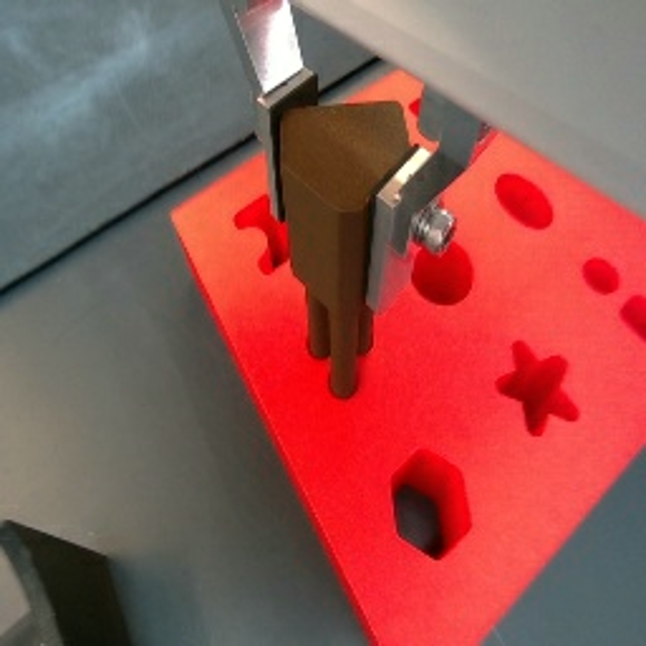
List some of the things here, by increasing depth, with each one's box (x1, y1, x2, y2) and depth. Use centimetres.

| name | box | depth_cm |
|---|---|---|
| black plastic part | [0, 522, 131, 646] | 16.5 |
| red shape sorter block | [174, 134, 646, 646] | 18.8 |

